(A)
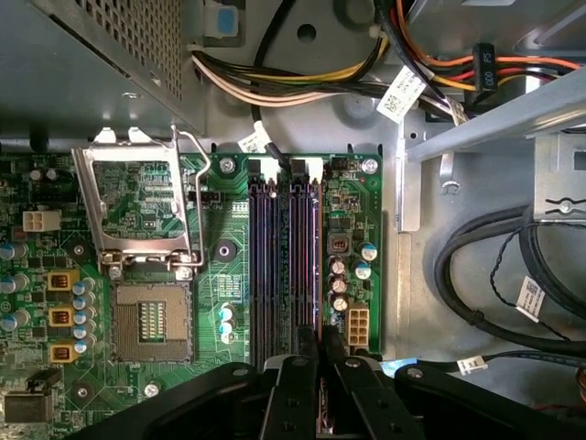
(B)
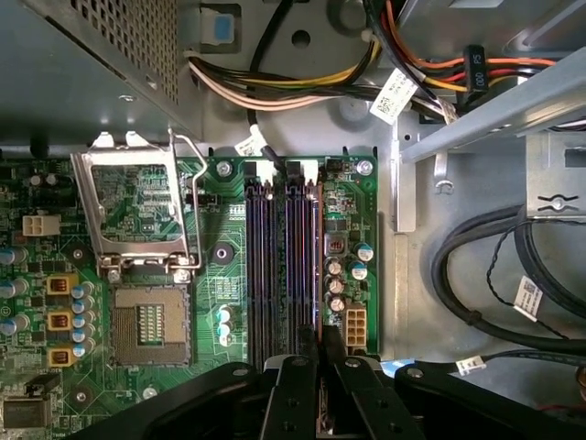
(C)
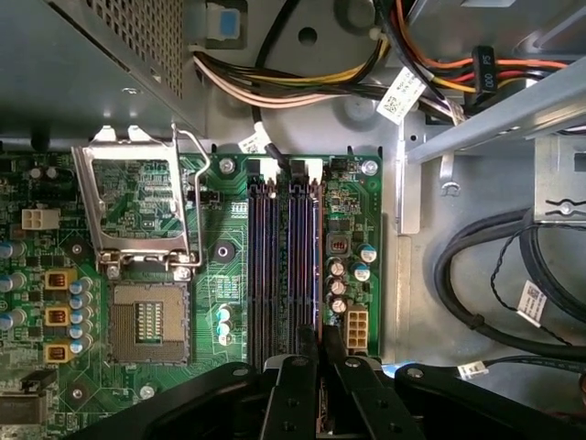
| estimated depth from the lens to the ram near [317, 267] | 17.2 cm |
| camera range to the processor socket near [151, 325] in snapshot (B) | 18.6 cm |
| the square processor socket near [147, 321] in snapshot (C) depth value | 18.3 cm |
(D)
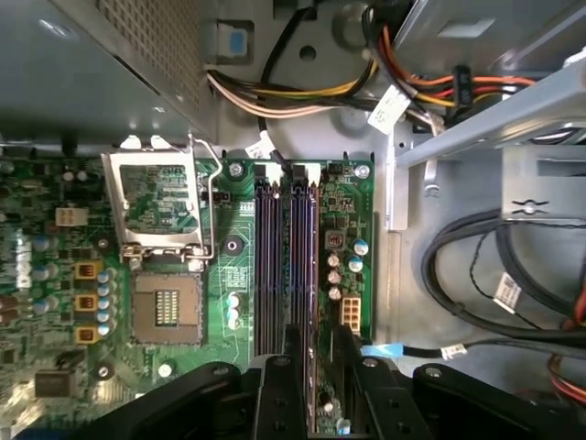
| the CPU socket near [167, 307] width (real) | 4.0 cm |
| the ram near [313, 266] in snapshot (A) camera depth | 17.2 cm |
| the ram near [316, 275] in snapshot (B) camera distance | 17.7 cm |
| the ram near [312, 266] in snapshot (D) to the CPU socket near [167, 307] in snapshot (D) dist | 8.8 cm |
